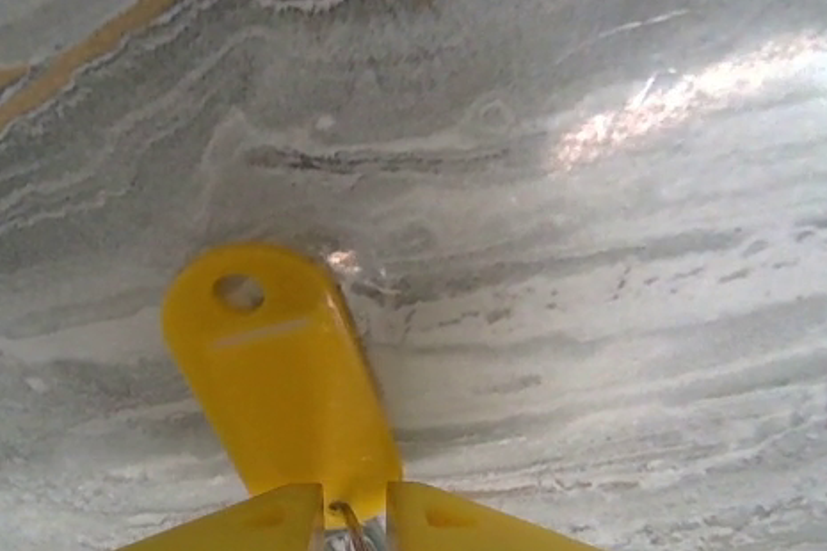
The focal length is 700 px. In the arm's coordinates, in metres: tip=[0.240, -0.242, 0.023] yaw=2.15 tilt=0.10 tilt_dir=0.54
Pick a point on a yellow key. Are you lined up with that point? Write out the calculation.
Yellow key: at (272, 367)
Spot straight below the gripper: (353, 482)
Error right in the image ≈ -0.010 m
Error up in the image ≈ 0.022 m
Image right, in the arm's axes = (cos(yaw), sin(yaw)) = (cos(2.15), sin(2.15)) = (-0.547, 0.837)
Image up, in the arm's axes = (-sin(yaw), cos(yaw)) = (-0.837, -0.547)
Move = error right × image right + error up × image up = -0.010 × (-0.547, 0.837) + 0.022 × (-0.837, -0.547) = (-0.013, -0.020) m
Goal = tip + move = (0.240, -0.242) + (-0.013, -0.020) = (0.227, -0.262) m
Length of the move = √((-0.013)² + (-0.020)²) = 0.024 m
Lined up (within 0.02 m)? 0.024 ≥ 0.02, so no
